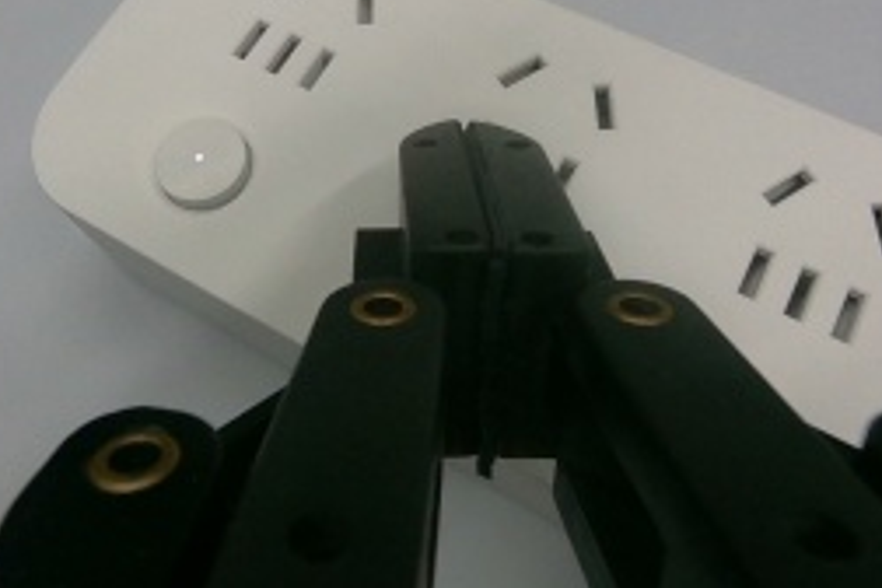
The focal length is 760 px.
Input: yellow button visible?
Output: No
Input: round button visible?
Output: Yes
